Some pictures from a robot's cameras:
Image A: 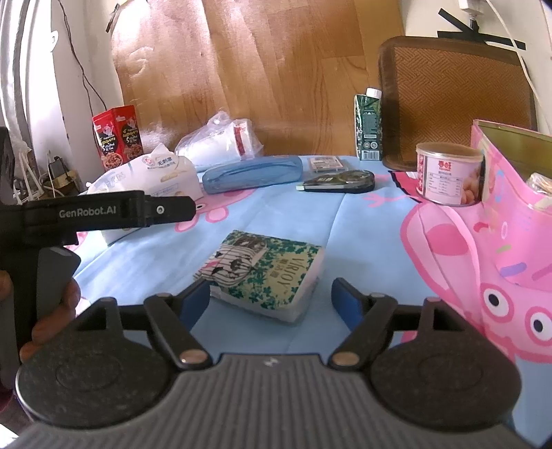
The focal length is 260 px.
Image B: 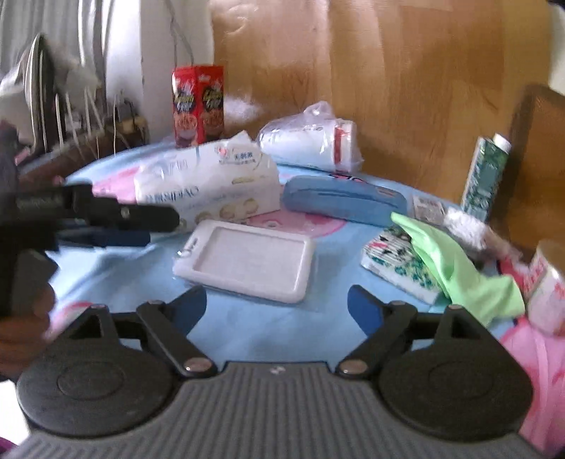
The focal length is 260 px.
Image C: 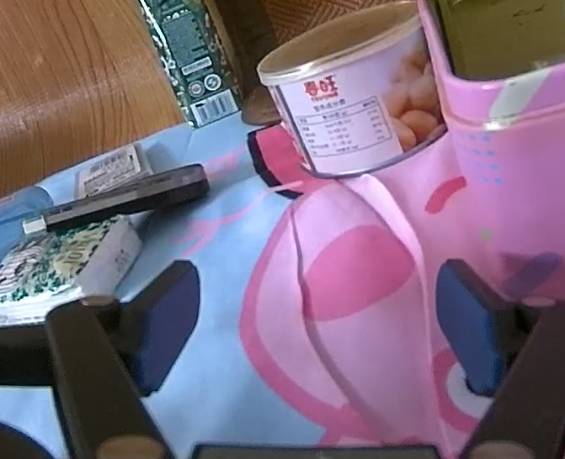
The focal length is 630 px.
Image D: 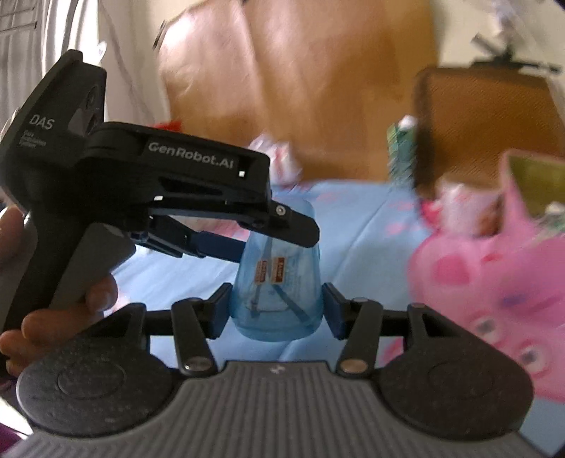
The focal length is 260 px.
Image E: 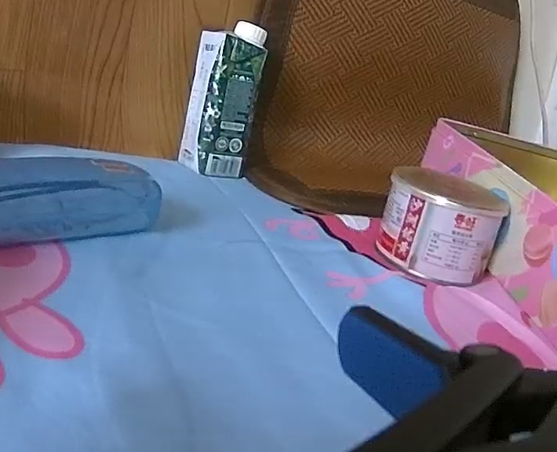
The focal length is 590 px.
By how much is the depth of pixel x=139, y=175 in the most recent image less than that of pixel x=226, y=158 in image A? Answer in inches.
5.3 in.

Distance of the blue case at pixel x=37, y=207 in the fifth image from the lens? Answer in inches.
About 10.8 in.

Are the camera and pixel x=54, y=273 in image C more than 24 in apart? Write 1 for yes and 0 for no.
0

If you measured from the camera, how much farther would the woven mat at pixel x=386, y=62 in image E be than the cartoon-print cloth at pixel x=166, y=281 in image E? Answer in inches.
About 11.4 in.

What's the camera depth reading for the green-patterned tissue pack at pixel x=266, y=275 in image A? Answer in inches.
About 5.9 in.

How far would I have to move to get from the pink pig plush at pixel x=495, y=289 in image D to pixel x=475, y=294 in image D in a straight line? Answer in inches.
About 0.9 in.

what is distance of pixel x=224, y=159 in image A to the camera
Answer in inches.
About 18.1 in.

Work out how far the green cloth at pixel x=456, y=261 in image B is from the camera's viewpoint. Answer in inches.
About 6.7 in.

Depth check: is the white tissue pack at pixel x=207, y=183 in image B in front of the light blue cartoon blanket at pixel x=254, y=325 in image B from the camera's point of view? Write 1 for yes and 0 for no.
0

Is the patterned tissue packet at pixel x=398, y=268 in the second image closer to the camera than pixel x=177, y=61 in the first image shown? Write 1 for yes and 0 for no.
1

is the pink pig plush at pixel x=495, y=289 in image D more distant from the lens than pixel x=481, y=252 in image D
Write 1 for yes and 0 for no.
0

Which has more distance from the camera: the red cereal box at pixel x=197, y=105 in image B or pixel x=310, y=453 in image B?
The red cereal box at pixel x=197, y=105 in image B.

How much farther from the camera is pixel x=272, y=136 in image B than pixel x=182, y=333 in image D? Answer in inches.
13.9 in.

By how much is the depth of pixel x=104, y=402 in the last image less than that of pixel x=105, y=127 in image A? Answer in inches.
11.4 in.

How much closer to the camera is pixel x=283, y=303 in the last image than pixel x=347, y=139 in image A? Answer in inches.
7.6 in.

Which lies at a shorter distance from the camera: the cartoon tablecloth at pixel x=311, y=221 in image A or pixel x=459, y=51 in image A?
The cartoon tablecloth at pixel x=311, y=221 in image A.

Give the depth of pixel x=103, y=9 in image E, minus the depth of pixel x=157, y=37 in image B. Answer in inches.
-3.8 in.

